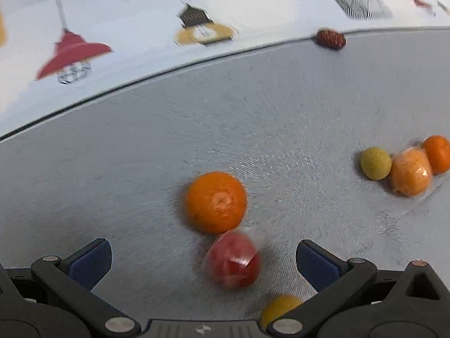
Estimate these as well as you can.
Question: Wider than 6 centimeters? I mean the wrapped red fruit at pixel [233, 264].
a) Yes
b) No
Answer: b) No

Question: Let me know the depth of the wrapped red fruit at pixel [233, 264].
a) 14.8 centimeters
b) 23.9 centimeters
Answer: a) 14.8 centimeters

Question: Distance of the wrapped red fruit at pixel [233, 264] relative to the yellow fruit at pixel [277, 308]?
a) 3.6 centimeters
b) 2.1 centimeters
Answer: a) 3.6 centimeters

